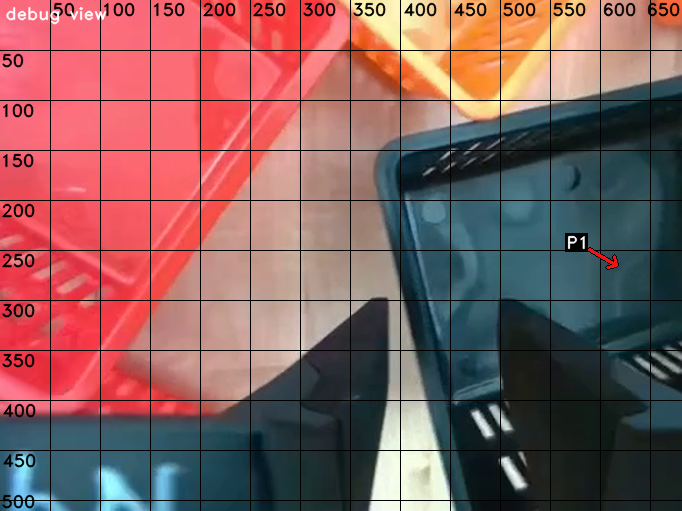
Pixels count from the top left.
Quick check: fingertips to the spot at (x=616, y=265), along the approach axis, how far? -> 8.2 cm
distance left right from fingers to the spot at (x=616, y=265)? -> right 8.0 cm
